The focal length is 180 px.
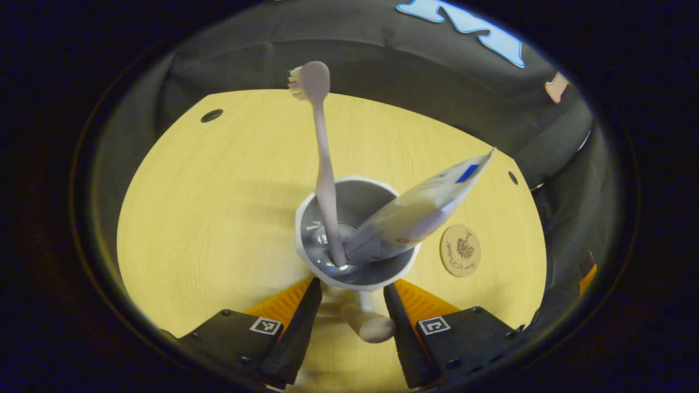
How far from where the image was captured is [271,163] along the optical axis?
229mm

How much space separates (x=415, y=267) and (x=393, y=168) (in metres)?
0.176

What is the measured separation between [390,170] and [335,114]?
0.183 metres

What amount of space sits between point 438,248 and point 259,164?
293 millimetres

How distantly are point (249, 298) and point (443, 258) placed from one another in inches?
9.98

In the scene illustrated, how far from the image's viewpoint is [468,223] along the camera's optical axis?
0.255m

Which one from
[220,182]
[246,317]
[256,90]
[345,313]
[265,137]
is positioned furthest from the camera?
[256,90]

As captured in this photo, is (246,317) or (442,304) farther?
(442,304)

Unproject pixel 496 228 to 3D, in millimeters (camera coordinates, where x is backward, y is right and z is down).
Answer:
(-269, 306, 64)

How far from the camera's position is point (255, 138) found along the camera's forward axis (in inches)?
9.71

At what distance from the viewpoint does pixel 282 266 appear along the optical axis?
6.59 inches

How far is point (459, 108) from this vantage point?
35.4 cm

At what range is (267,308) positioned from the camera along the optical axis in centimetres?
8.2

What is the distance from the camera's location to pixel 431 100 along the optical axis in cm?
35.6

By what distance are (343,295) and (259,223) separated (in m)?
0.133

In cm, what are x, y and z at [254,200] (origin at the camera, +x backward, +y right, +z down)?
(-19.6, -12.2, -0.2)

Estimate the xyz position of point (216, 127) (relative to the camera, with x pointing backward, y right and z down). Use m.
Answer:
(-0.243, -0.272, -0.169)

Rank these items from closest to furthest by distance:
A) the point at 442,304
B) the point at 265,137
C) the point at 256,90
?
the point at 442,304 → the point at 265,137 → the point at 256,90

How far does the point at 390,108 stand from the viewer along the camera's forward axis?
1.277 ft

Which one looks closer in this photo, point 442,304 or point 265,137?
point 442,304

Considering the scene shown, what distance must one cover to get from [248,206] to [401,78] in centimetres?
44.7

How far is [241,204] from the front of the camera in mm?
189

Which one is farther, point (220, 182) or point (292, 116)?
point (292, 116)
